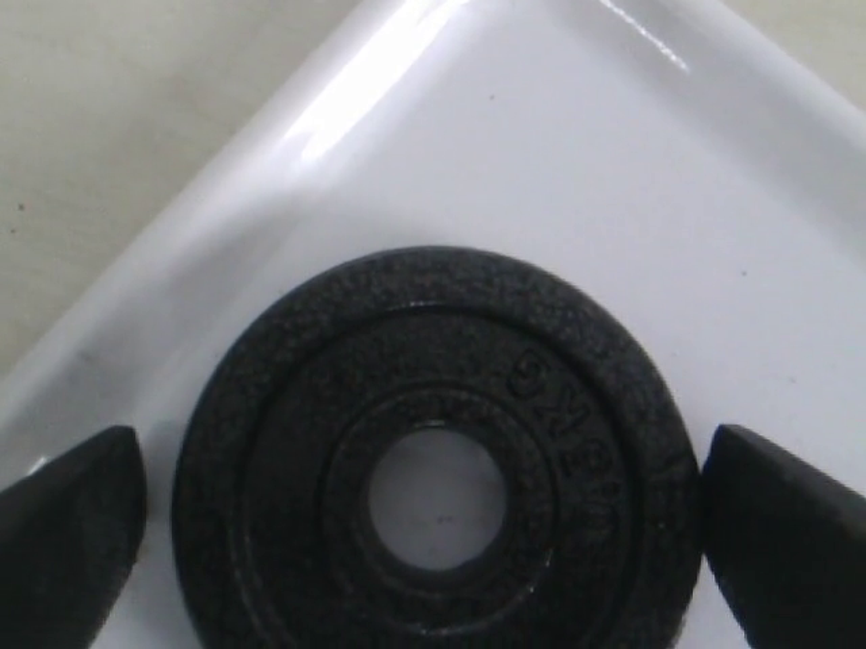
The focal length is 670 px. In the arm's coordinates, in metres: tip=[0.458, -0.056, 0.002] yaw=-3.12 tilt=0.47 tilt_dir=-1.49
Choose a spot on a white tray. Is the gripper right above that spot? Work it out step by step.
White tray: pixel (636, 148)
Going straight down, the gripper lands at: (427, 470)
Error right in the image ≈ 0.040 m
Error up in the image ≈ 0.064 m
Image right, in the arm's axes = (cos(yaw), sin(yaw)) = (cos(-3.12), sin(-3.12)) = (-1.000, -0.022)
Image up, in the arm's axes = (-sin(yaw), cos(yaw)) = (0.022, -1.000)
Move = error right * image right + error up * image up = 0.040 * (-1.000, -0.022) + 0.064 * (0.022, -1.000) = (-0.039, -0.065) m
New position = tip + move = (0.458, -0.056) + (-0.039, -0.065) = (0.419, -0.121) m
Length of the move = sqrt((-0.039)^2 + (-0.065)^2) = 0.076 m
Lined up (within 0.02 m)? 0.076 >= 0.02, so no
